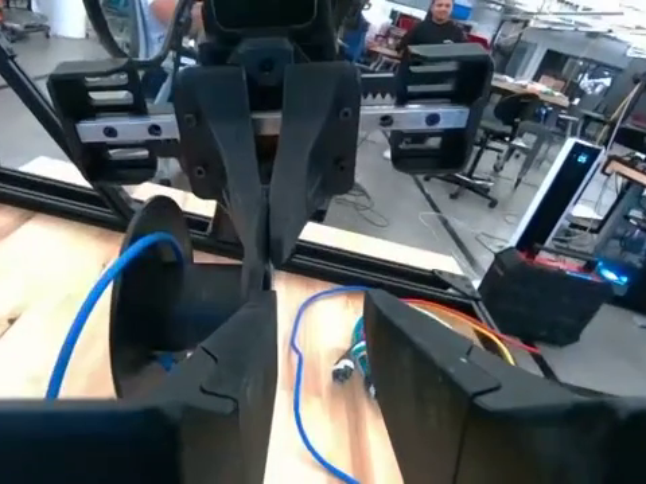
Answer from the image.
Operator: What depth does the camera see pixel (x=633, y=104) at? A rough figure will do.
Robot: about 3.4 metres
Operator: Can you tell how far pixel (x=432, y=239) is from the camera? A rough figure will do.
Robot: about 3.0 metres
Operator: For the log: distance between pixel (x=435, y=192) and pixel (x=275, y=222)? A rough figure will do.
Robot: about 4.0 metres
